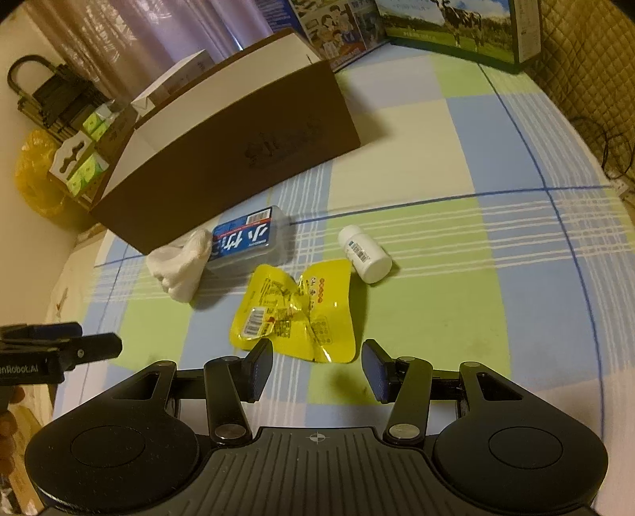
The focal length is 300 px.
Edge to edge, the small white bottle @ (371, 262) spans 25 millimetres.
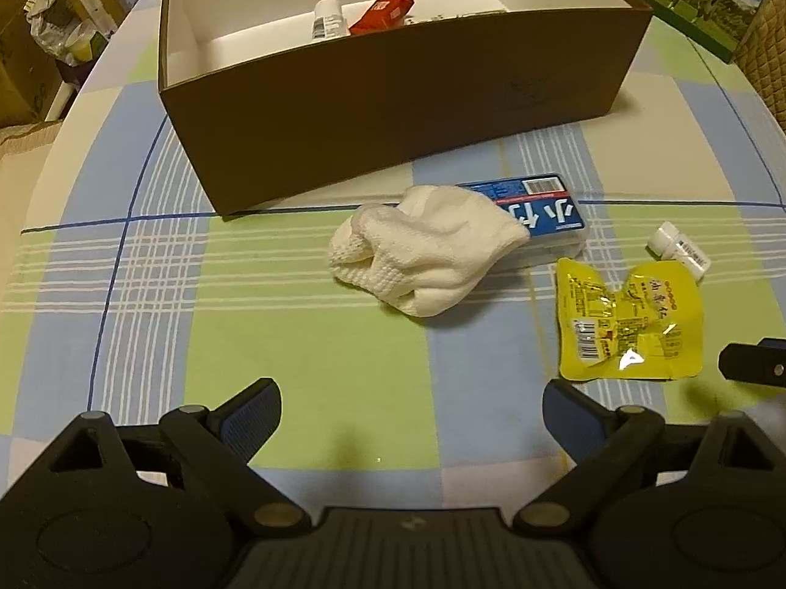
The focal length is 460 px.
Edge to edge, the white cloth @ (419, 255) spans 83 millimetres.
